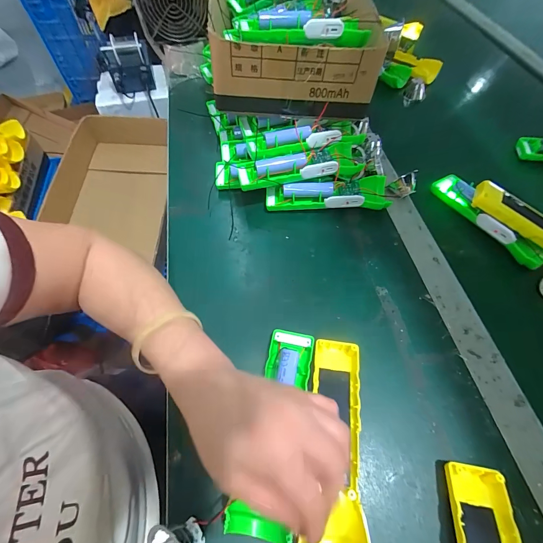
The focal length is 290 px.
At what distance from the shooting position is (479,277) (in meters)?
0.406

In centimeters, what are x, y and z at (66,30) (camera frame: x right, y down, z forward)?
(-108.0, -126.6, 155.6)

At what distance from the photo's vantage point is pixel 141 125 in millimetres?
733

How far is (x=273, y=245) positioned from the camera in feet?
1.249

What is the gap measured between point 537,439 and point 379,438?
139mm

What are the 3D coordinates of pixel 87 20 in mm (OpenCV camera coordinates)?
(-912, -1239, 1464)

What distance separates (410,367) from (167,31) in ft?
2.288

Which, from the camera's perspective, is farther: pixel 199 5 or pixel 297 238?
pixel 199 5

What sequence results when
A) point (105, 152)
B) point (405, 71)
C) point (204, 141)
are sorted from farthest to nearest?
1. point (105, 152)
2. point (405, 71)
3. point (204, 141)

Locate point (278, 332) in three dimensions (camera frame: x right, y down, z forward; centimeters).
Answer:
(0.7, 6.3, 30.3)

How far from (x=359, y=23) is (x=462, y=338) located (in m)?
0.406

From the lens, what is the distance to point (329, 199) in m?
0.386

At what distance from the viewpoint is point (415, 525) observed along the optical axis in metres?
0.231

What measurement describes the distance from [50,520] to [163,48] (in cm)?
70.8

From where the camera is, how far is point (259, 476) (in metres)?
0.175

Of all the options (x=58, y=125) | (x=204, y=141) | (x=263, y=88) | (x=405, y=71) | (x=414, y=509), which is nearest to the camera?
(x=414, y=509)

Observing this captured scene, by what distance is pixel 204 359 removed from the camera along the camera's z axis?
0.732 ft

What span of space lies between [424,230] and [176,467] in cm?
39.2

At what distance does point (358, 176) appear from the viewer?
0.408 meters

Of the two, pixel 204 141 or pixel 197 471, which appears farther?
pixel 204 141

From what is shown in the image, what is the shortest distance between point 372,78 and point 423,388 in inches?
14.38

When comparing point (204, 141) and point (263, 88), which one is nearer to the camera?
point (263, 88)

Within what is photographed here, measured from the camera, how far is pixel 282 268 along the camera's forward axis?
1.189 ft
